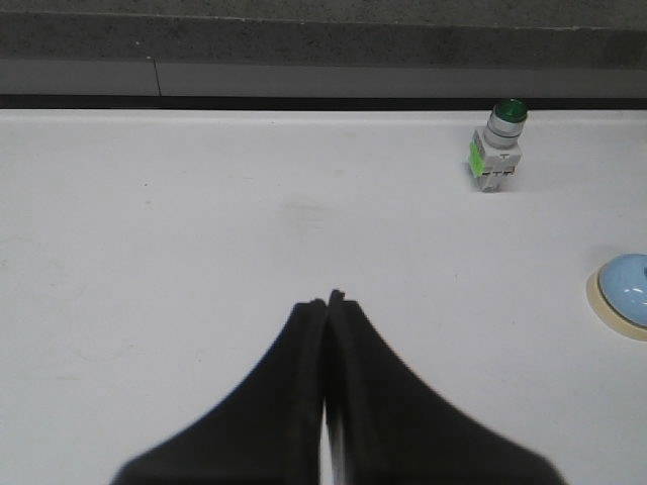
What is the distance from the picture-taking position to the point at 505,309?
14.45 inches

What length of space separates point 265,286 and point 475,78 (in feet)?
0.94

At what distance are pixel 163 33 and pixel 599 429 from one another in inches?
16.82

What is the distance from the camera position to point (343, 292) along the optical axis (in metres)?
0.36

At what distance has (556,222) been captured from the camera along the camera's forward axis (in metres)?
0.42

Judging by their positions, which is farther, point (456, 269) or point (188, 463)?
point (456, 269)

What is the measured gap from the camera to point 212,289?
14.08 inches

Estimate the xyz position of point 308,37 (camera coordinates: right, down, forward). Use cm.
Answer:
(-1.3, -15.6, 42.5)

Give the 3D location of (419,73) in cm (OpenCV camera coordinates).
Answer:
(8.9, -13.8, 46.7)

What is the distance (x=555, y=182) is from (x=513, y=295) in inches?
5.39

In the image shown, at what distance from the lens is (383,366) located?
85 mm

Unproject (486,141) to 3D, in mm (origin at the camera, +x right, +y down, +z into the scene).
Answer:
(135, -65, 413)

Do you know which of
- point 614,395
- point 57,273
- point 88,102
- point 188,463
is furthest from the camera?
point 88,102

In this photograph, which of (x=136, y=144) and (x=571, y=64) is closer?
(x=136, y=144)

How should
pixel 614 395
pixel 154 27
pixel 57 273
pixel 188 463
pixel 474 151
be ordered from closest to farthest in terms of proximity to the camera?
pixel 188 463, pixel 614 395, pixel 57 273, pixel 154 27, pixel 474 151

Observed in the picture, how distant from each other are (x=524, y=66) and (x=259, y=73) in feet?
0.81

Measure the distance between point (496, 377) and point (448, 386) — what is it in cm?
3.4

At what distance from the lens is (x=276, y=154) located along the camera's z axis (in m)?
0.45

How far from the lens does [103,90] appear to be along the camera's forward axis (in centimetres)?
46.3

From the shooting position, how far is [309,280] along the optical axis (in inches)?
14.58

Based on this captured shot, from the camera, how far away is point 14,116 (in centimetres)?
45.3

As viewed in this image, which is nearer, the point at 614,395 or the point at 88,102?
the point at 614,395

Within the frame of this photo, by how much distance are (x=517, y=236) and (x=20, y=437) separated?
1.224 ft
